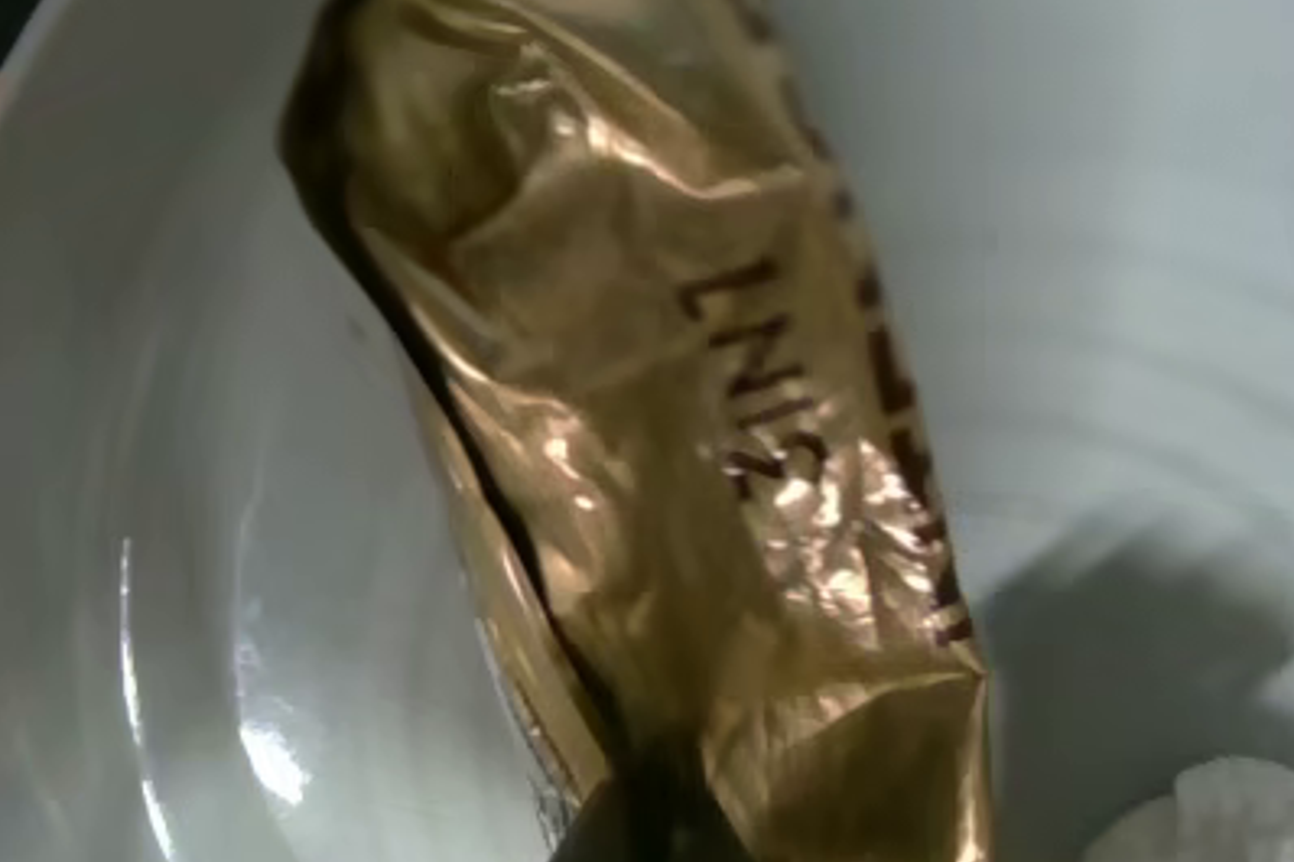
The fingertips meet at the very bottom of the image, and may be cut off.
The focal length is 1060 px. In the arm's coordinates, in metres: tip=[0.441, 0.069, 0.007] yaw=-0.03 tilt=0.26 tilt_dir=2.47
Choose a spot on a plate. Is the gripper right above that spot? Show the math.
Plate: at (1253, 108)
Where the gripper would land: (662, 783)
Gap right in the picture ≈ 0.043 m
Gap up in the picture ≈ 0.062 m
Picture right, in the arm's axes = (cos(yaw), sin(yaw)) = (cos(-0.03), sin(-0.03)) = (1.000, -0.030)
Picture up, in the arm's axes = (-sin(yaw), cos(yaw)) = (0.030, 1.000)
Move = gap right × picture right + gap up × picture up = 0.043 × (1.000, -0.030) + 0.062 × (0.030, 1.000) = (0.045, 0.061) m
Target = tip + move = (0.441, 0.069) + (0.045, 0.061) = (0.486, 0.130) m
Distance to move = √(0.045² + 0.061²) = 0.076 m
Lined up (within 0.02 m)? 0.076 ≥ 0.02, so no
